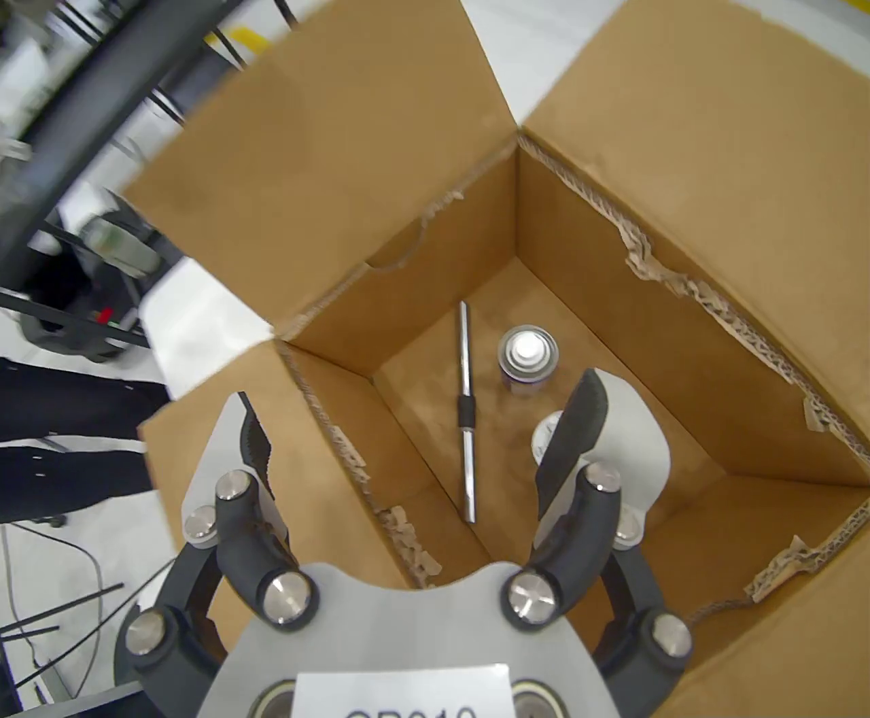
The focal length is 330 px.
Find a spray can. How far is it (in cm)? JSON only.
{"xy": [527, 357], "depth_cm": 24.7}
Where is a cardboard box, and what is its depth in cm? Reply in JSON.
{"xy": [612, 286], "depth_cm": 24.4}
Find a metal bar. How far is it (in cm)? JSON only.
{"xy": [466, 415], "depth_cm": 33.1}
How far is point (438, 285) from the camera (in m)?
0.323
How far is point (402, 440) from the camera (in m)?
0.336
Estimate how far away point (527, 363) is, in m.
0.248
